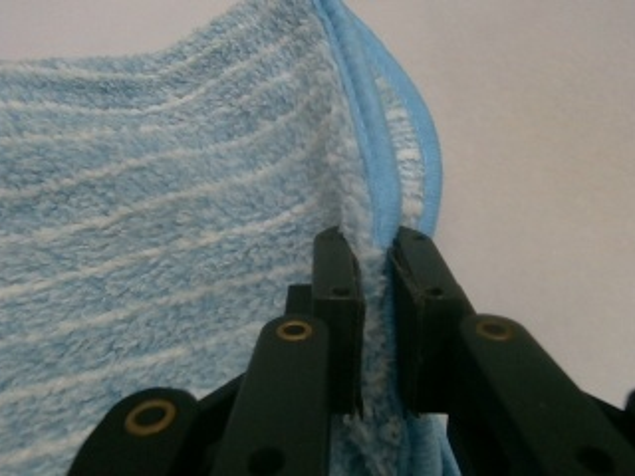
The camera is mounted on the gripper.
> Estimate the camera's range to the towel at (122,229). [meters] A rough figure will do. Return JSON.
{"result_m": 0.13}
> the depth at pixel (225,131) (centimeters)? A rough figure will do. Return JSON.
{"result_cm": 15}
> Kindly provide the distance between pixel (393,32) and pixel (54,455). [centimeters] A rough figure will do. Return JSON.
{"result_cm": 20}
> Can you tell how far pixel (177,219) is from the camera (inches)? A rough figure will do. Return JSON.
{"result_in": 5}
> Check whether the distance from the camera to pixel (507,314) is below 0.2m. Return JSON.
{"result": true}
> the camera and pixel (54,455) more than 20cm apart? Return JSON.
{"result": false}
